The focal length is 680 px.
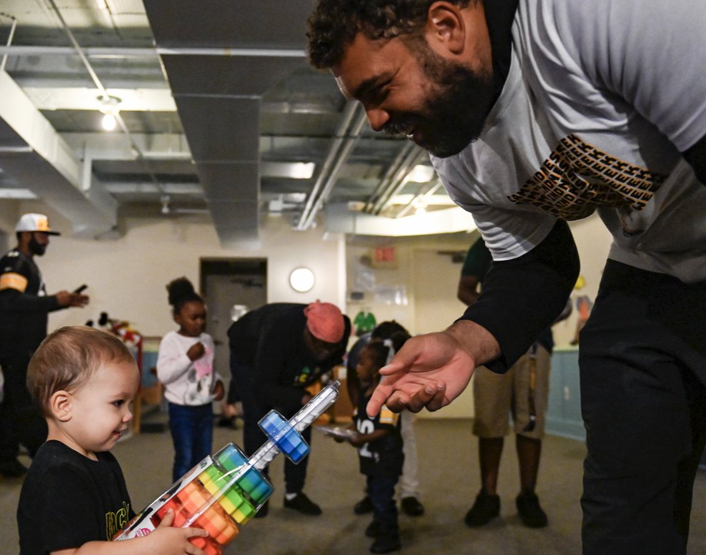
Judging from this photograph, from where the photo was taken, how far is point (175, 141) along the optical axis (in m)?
6.72

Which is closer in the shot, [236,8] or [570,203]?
[570,203]

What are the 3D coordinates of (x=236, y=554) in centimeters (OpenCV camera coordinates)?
(-40, 96, 235)

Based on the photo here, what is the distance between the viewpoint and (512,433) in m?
7.05

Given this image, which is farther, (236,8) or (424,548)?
(236,8)

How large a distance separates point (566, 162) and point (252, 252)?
27.7ft

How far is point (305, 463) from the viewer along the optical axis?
3.20 metres

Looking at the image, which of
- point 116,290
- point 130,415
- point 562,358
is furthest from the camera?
point 116,290

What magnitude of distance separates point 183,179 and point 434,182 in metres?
2.96

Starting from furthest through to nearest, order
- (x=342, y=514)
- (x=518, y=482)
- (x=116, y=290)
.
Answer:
(x=116, y=290) → (x=518, y=482) → (x=342, y=514)

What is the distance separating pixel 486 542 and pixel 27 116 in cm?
449

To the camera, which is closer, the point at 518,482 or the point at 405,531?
the point at 405,531

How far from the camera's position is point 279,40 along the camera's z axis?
3468mm

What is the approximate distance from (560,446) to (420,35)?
17.9 ft

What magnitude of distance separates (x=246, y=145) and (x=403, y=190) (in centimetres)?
328

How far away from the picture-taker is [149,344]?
8715mm

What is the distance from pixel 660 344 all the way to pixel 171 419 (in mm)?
2389

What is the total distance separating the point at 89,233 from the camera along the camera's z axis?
331 inches

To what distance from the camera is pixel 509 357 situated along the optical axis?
1.07m

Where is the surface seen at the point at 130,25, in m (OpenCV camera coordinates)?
(-1.45, -1.65, 4.45)

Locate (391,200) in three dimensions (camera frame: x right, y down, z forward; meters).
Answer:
(0.44, -0.90, 7.95)

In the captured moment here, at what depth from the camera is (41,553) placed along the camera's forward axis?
1.02 m

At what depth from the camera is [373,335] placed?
327 centimetres
